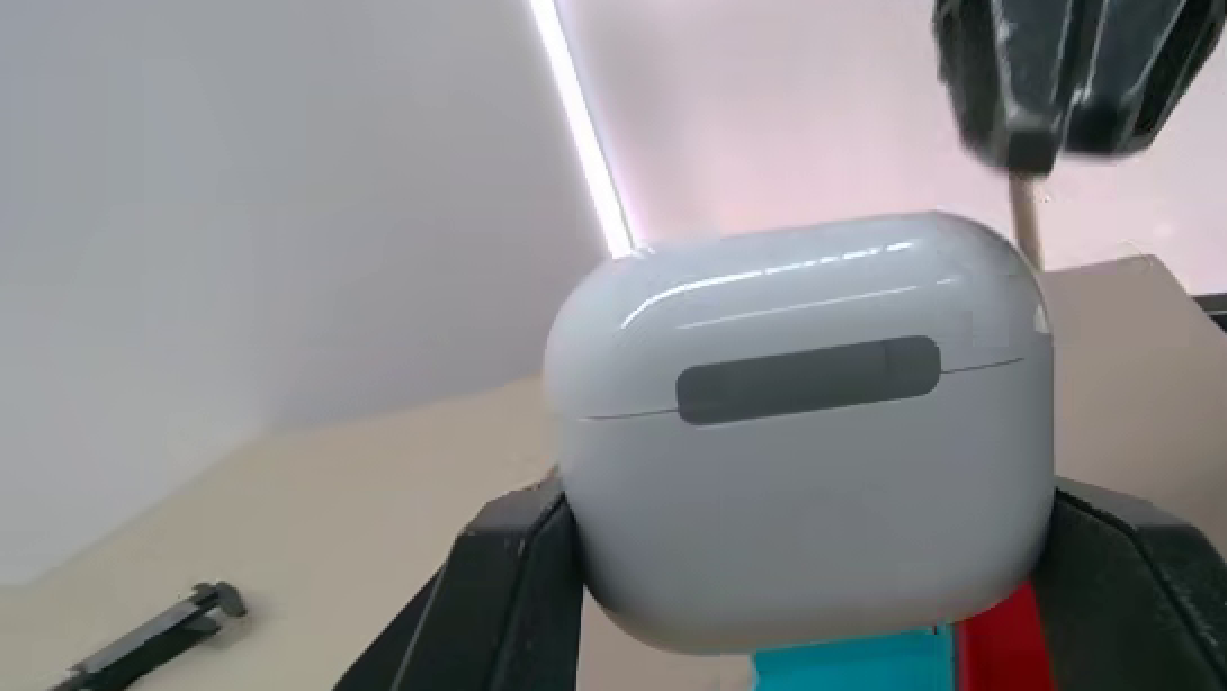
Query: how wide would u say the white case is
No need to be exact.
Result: 5 cm
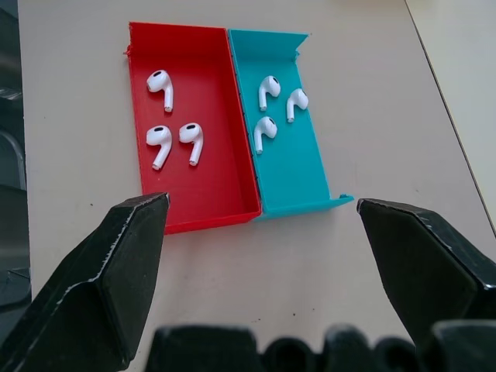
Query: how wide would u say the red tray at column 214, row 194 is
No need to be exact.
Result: 8 cm
